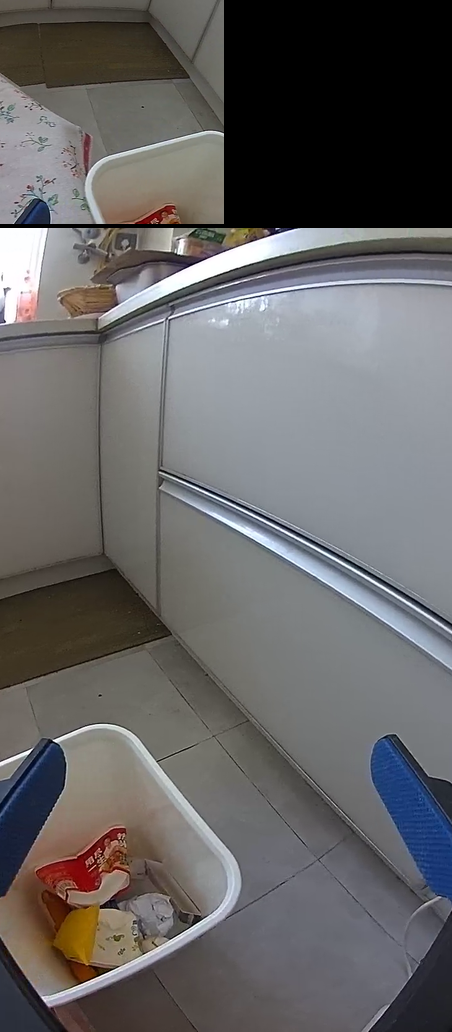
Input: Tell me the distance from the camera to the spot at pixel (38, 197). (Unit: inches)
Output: Around 9.6in
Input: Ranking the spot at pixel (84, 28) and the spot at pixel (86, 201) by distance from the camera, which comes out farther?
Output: The spot at pixel (84, 28)
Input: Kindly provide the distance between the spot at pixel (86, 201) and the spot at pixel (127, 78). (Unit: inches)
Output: Around 23.8in
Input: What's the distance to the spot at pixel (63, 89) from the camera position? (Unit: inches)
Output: Around 29.2in
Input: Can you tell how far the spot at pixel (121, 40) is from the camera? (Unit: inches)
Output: Around 38.2in
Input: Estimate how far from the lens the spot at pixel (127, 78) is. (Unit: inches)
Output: Around 32.3in
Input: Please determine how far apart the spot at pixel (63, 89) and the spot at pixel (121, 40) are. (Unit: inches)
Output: Around 13.9in
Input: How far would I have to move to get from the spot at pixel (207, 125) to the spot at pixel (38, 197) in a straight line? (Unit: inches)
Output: Around 23.9in
